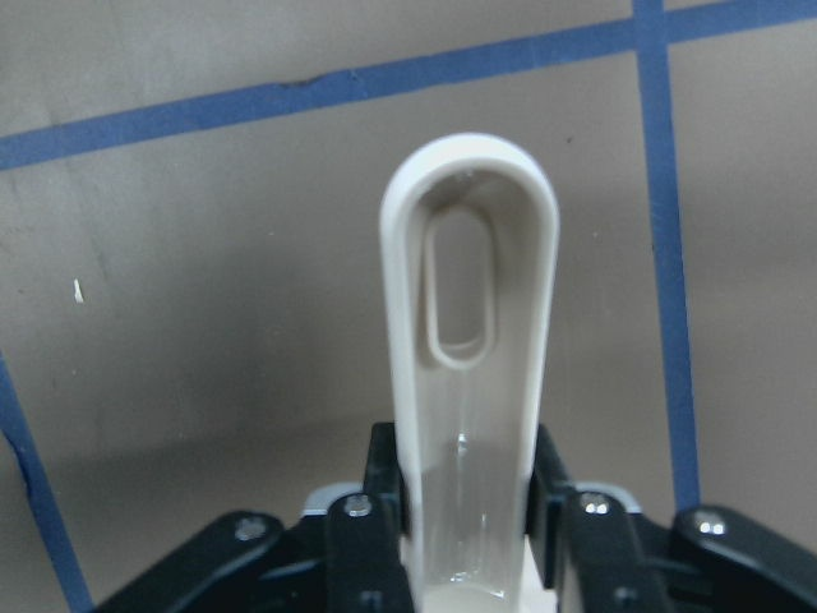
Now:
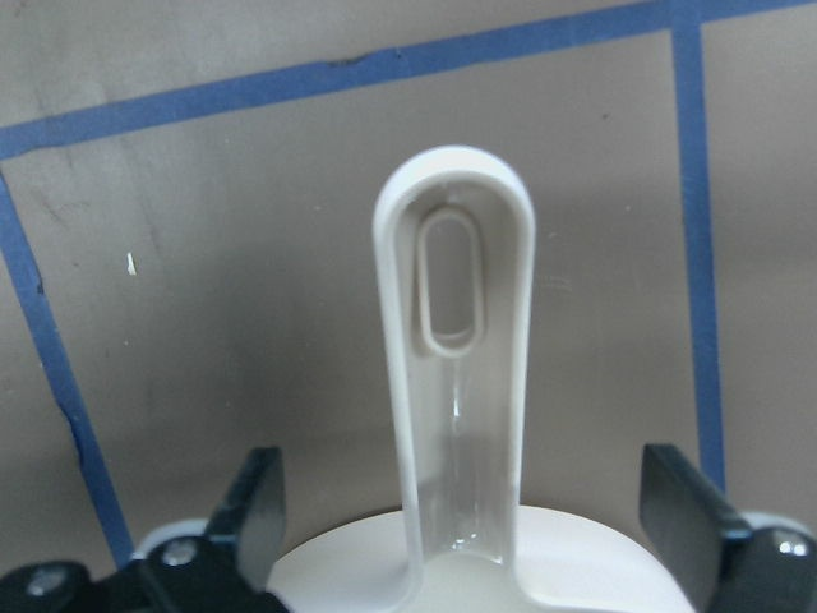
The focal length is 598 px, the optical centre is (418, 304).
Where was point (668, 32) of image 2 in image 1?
[633, 54]
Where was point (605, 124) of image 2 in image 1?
[570, 148]
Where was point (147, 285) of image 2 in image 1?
[95, 312]
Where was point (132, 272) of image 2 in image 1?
[79, 299]
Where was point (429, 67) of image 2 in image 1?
[386, 88]
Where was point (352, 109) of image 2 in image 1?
[307, 132]
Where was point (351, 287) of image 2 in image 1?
[308, 316]
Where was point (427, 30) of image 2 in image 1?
[382, 50]
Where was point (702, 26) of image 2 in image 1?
[669, 47]
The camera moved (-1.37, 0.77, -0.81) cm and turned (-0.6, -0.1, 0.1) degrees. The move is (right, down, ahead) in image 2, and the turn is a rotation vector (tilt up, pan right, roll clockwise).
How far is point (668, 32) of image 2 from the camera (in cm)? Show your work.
Same point in image 1: (633, 54)
Lens distortion: small
Without the rotation = (633, 54) rotated by (0.6, 0.1, -0.1) degrees = (635, 46)
Shift in x = 635 − 668 = -33 px
Pixels from centre = 635 − 418 = 217 px
Depth = (focal length × move right − pixels from centre × move ahead) ÷ shift = (598 × (-1.37) − 217 × (-0.81)) ÷ (-33) = (-819.26 − (-175.77)) ÷ (-33) = -643.49 ÷ (-33) = 19.5 cm
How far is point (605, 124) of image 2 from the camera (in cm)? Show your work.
Same point in image 1: (570, 148)
Lens distortion: small
Without the rotation = (570, 148) rotated by (0.6, 0.1, -0.1) degrees = (571, 141)
Shift in x = 571 − 605 = -34 px
Pixels from centre = 571 − 418 = 153 px
Depth = (focal length × move right − pixels from centre × move ahead) ÷ shift = (598 × (-1.37) − 153 × (-0.81)) ÷ (-34) = (-819.26 − (-123.93)) ÷ (-34) = -695.33 ÷ (-34) = 20.5 cm
